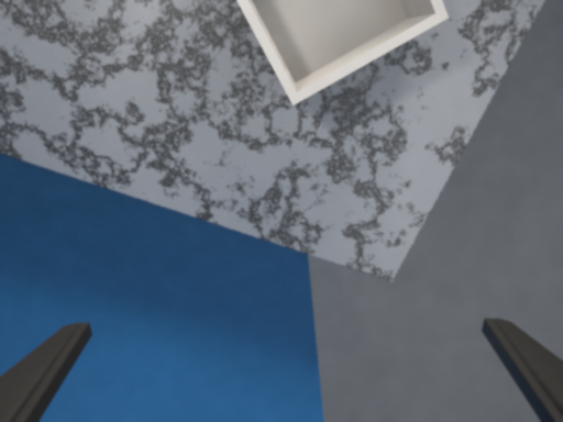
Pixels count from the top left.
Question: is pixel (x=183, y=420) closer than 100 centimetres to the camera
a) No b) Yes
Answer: b) Yes

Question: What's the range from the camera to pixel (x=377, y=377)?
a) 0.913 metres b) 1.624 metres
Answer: b) 1.624 metres

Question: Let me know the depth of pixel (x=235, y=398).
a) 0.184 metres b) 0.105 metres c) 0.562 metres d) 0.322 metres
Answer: c) 0.562 metres

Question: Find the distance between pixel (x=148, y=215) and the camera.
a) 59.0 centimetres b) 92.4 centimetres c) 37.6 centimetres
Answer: b) 92.4 centimetres

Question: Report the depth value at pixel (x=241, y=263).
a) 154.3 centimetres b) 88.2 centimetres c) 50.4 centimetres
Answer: b) 88.2 centimetres

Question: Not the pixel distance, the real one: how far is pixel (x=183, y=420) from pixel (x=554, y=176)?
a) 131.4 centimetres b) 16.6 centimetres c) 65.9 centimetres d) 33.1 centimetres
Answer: a) 131.4 centimetres

